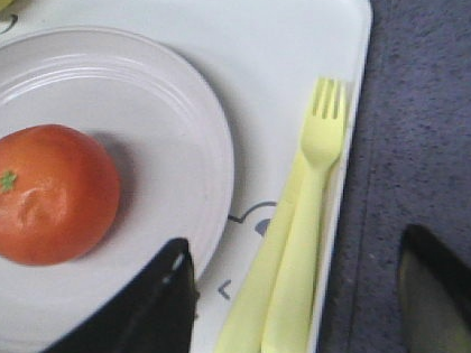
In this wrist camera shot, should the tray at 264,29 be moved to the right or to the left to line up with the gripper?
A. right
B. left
A. right
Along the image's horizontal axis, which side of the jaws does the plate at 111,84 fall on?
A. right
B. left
B. left
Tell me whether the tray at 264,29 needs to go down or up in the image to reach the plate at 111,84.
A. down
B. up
A. down
